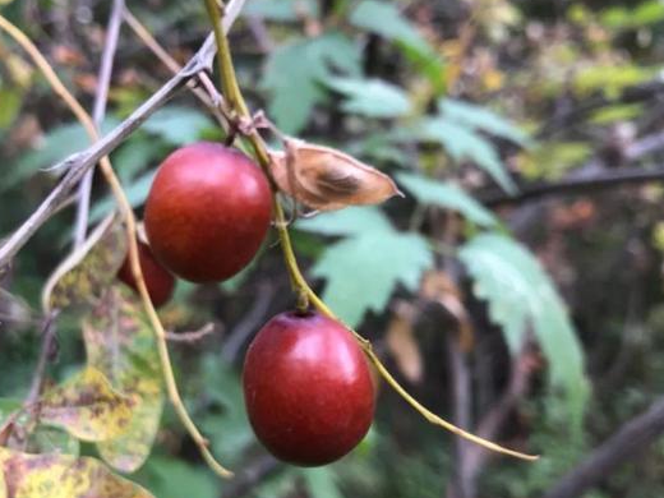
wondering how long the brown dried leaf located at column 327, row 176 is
Estimated 0.7in.
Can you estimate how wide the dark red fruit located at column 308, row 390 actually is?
Roughly 0.7in.
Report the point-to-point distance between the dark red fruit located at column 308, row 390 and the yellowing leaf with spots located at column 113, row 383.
I get 1.9in.
